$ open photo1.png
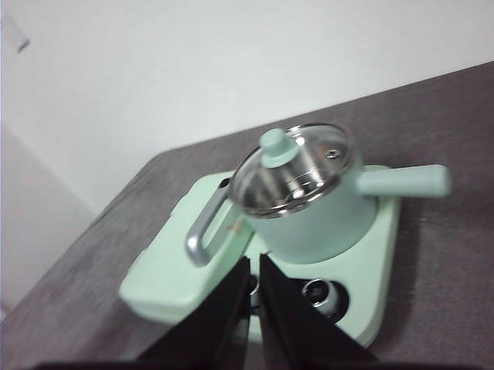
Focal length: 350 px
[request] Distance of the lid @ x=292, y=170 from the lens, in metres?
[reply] 0.403 meters
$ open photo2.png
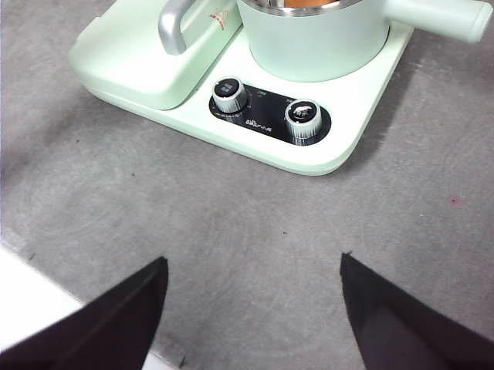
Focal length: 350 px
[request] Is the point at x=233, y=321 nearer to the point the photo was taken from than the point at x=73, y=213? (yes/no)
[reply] yes
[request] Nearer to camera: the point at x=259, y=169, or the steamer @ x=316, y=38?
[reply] the steamer @ x=316, y=38
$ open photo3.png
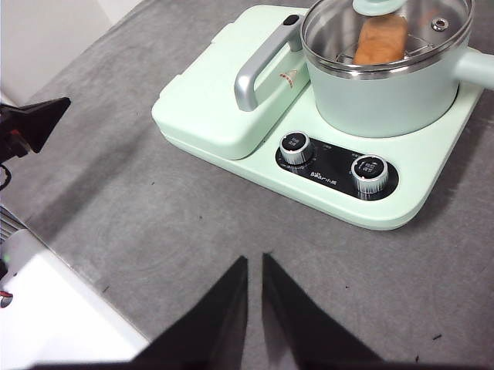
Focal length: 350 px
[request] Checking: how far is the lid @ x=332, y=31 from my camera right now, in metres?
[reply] 0.372 meters
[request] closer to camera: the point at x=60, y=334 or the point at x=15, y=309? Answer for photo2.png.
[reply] the point at x=60, y=334
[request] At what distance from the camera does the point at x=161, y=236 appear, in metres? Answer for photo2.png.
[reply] 0.375 meters
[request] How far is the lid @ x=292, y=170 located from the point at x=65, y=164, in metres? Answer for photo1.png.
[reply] 1.324 meters
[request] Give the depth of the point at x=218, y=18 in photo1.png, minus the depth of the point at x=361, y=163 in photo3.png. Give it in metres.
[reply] 0.432 meters
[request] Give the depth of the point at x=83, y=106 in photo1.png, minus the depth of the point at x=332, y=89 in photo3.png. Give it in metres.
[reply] 0.788 meters
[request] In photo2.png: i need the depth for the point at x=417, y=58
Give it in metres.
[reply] 0.420 meters
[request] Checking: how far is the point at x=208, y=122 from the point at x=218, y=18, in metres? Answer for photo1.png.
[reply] 0.295 meters
